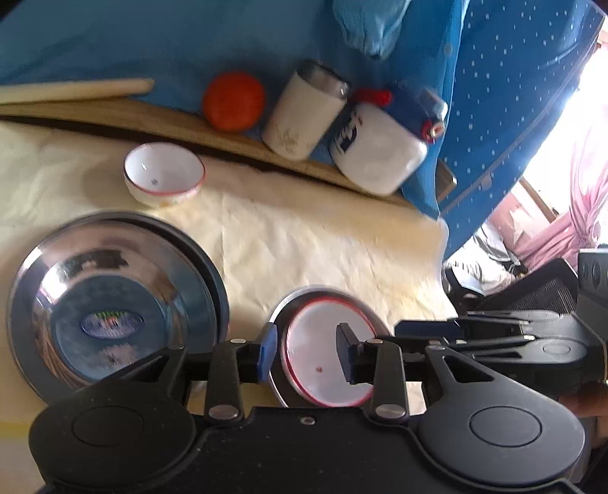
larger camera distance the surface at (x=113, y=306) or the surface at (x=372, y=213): The surface at (x=372, y=213)
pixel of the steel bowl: (x=110, y=304)
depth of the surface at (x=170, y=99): 266 mm
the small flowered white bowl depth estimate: 279 mm
